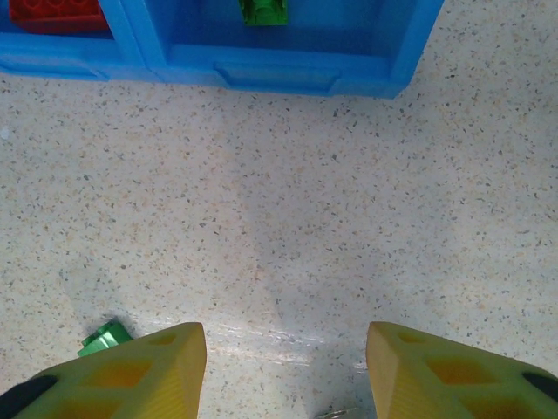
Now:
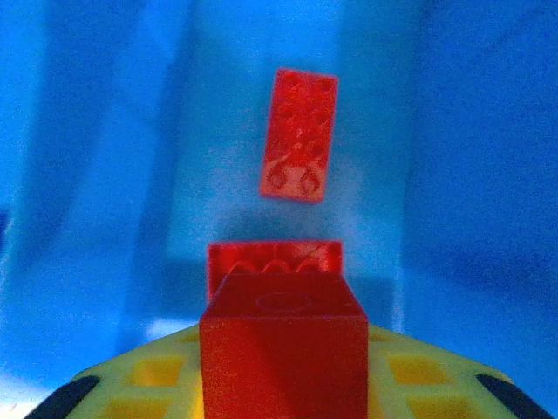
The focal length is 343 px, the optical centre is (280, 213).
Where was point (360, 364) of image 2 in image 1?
on the gripper
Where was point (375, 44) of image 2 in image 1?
out of view
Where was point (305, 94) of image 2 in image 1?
out of view
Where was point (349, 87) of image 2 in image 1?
out of view
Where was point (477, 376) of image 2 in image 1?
on the gripper
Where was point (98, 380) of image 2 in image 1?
on the gripper
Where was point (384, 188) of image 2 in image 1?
out of view
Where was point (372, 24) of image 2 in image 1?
out of view
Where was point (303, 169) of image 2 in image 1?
out of view
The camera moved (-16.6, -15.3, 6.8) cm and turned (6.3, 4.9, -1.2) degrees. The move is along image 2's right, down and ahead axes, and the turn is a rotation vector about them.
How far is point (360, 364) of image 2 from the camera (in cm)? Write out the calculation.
Match in image 1: it moves with the camera, so can't triangulate
Depth by eye ≈ 6.5 cm
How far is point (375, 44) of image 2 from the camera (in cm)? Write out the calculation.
Match in image 1: out of view, so can't triangulate
Depth by eye ≈ 19.0 cm
